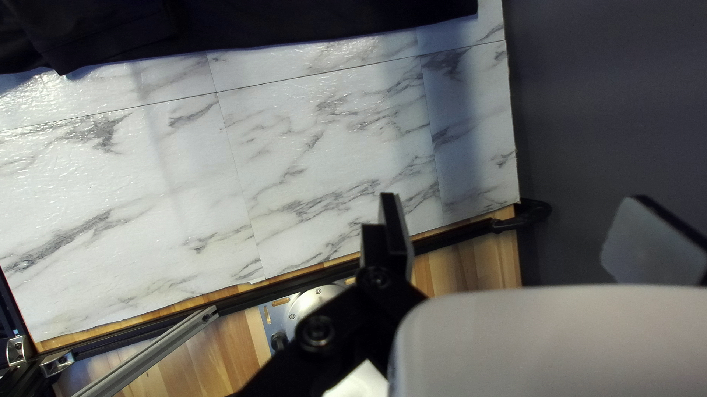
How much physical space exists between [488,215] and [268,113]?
410mm

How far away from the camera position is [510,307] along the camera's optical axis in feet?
0.249

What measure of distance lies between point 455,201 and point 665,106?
0.296 metres

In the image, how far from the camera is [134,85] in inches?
19.32

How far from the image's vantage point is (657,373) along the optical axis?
6.3 centimetres

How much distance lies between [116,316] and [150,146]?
0.239 m

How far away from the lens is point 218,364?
0.590 m

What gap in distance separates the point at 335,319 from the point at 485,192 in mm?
620

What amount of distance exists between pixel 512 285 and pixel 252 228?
0.491m

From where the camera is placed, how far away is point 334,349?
0.305 ft

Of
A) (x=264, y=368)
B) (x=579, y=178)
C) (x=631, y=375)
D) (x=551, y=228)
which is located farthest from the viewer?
(x=551, y=228)

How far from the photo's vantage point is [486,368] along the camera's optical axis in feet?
0.216

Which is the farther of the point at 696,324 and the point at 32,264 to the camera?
the point at 32,264

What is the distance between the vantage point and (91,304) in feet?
1.707

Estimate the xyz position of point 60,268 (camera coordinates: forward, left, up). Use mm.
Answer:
(502, 365, -88)

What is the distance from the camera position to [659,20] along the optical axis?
459 mm

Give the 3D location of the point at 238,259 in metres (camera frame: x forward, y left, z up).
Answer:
(0.566, 0.151, -0.086)

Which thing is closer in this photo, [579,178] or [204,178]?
[204,178]

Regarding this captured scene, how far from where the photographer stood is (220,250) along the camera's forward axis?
55.7cm

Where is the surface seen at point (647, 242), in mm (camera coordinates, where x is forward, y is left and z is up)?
(130, -102, -14)

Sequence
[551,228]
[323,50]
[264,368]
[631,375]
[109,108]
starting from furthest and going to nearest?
[551,228] > [323,50] > [109,108] > [264,368] > [631,375]

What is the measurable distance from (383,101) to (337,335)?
529 mm
